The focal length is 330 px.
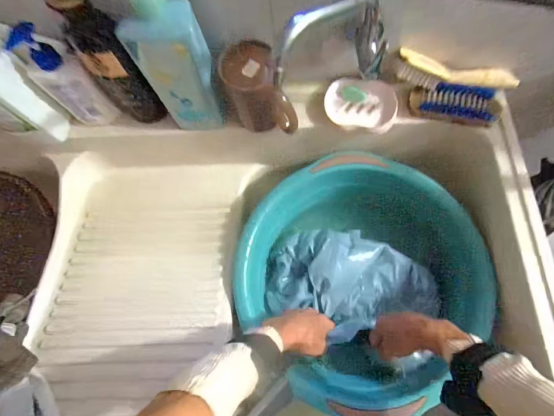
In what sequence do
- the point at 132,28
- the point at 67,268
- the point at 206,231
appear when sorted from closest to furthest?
the point at 132,28 → the point at 67,268 → the point at 206,231

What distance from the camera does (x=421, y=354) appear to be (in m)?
0.475

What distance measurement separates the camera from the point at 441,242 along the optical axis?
52.9 cm

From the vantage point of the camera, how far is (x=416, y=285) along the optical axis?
1.781 feet

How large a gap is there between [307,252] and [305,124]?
211mm

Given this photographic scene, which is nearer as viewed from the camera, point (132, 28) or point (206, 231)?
point (132, 28)

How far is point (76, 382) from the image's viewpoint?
47.8 centimetres

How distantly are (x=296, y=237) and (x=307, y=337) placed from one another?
0.658 ft

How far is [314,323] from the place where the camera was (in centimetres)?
45.2

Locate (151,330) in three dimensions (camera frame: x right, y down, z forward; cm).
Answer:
(-20.6, 20.3, 56.1)

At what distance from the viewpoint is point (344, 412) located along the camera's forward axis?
0.476 meters

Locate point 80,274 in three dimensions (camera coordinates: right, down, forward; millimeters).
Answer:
(-330, 112, 579)

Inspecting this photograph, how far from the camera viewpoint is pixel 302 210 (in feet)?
1.953

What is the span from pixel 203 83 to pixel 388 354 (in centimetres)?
45.5

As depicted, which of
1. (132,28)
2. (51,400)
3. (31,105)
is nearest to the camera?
(132,28)

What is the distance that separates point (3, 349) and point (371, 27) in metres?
0.613

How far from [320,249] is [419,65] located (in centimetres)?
31.5

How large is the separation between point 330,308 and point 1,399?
1.462 feet

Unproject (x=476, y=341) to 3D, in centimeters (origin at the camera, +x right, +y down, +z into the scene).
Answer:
(22.0, 14.7, 35.2)

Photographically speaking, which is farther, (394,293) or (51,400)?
(394,293)

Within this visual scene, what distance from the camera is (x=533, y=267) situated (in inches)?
16.58

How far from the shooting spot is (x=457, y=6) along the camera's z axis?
504mm
